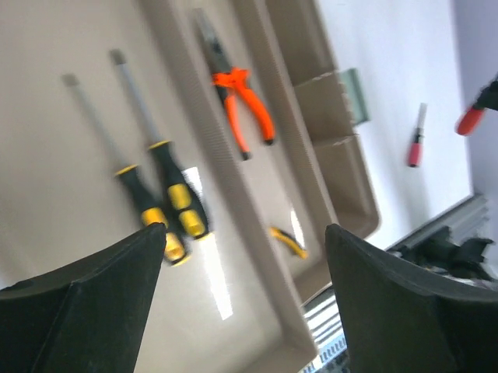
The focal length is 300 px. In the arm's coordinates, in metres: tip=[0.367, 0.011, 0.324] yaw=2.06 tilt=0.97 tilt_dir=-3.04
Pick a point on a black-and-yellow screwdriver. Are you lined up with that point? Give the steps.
Black-and-yellow screwdriver: at (177, 252)
Going straight down, the gripper lands at: (185, 214)
Error right in the picture ≈ -0.006 m
Error up in the picture ≈ -0.030 m
Picture right, in the arm's axes = (cos(yaw), sin(yaw)) = (cos(2.06), sin(2.06)) = (-0.470, 0.883)
Picture up, in the arm's axes = (-sin(yaw), cos(yaw)) = (-0.883, -0.470)
Move = error right × picture right + error up × picture up = -0.006 × (-0.470, 0.883) + (-0.030) × (-0.883, -0.470) = (0.029, 0.009) m
Target = tip + move = (0.367, 0.011) + (0.029, 0.009) = (0.396, 0.020) m
Distance to move = √(0.029² + 0.009²) = 0.030 m
Lined up (within 0.02 m)? 0.030 ≥ 0.02, so no
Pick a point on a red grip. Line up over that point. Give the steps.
Red grip: at (469, 120)
Going straight down, the gripper lands at: (185, 214)
Error right in the picture ≈ 0.387 m
Error up in the picture ≈ 0.114 m
Picture right, in the arm's axes = (cos(yaw), sin(yaw)) = (cos(2.06), sin(2.06)) = (-0.470, 0.883)
Picture up, in the arm's axes = (-sin(yaw), cos(yaw)) = (-0.883, -0.470)
Move = error right × picture right + error up × picture up = 0.387 × (-0.470, 0.883) + 0.114 × (-0.883, -0.470) = (-0.283, 0.288) m
Target = tip + move = (0.367, 0.011) + (-0.283, 0.288) = (0.084, 0.299) m
Distance to move = √((-0.283)² + 0.288²) = 0.404 m
Lined up before moving (within 0.02 m)? 0.404 ≥ 0.02, so no
